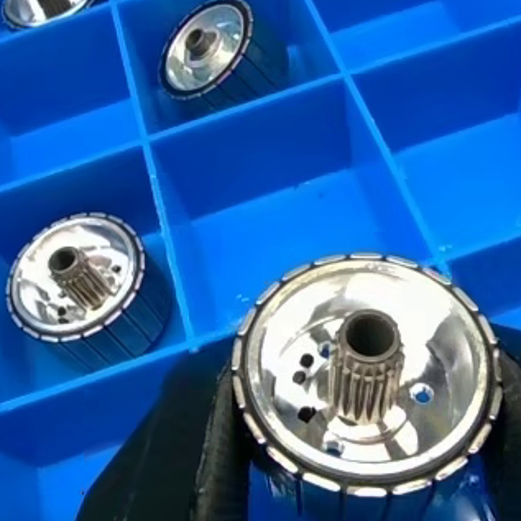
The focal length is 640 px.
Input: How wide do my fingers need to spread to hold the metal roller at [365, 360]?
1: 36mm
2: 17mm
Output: 1
